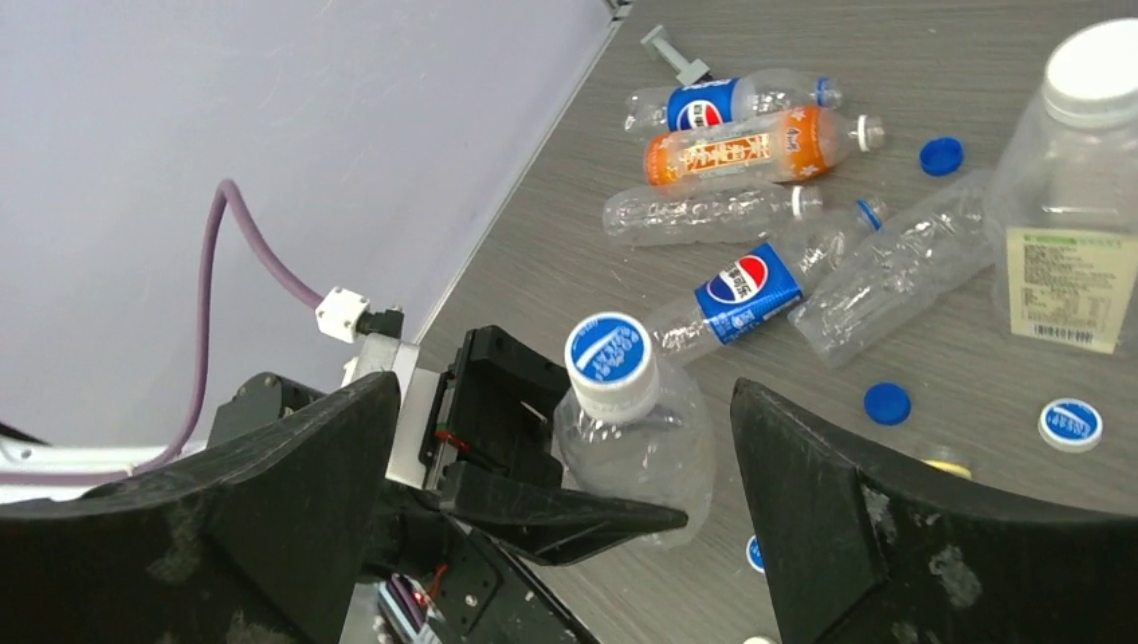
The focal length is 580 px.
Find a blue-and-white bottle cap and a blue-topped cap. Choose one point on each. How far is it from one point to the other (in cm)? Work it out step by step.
Blue-and-white bottle cap: pixel (609, 354), depth ≈ 19.1 cm
Blue-topped cap: pixel (887, 399), depth ≈ 42.3 cm
Difference across the image ≈ 22.4 cm
Depth difference = 42.3 - 19.1 = 23.2 cm
Straight-line distance = √(difference across the image² + depth difference²) = √(22.4² + 23.2²) = 32.2 cm
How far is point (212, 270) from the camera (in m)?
0.671
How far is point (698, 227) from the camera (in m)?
0.546
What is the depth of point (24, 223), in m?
0.554
